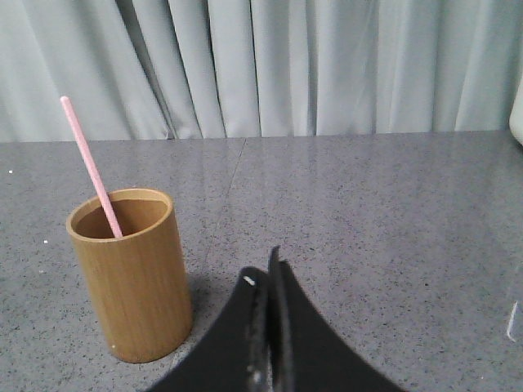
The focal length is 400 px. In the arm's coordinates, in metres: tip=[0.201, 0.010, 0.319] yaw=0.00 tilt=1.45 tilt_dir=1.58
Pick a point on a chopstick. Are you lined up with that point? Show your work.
Chopstick: pixel (90, 163)
Spot straight below the gripper: below the picture
Error right in the picture ≈ -0.152 m
Error up in the picture ≈ 0.224 m
Picture right, in the arm's axes = (cos(yaw), sin(yaw)) = (cos(0.00), sin(0.00)) = (1.000, 0.000)
Picture up, in the arm's axes = (-sin(yaw), cos(yaw)) = (0.000, 1.000)
Move = error right × picture right + error up × picture up = -0.152 × (1.000, 0.000) + 0.224 × (0.000, 1.000) = (-0.152, 0.224) m
Goal = tip + move = (0.201, 0.010) + (-0.152, 0.224) = (0.049, 0.234) m
Distance to move = √((-0.152)² + 0.224²) = 0.271 m
Lined up (within 0.02 m)? 0.271 ≥ 0.02, so no
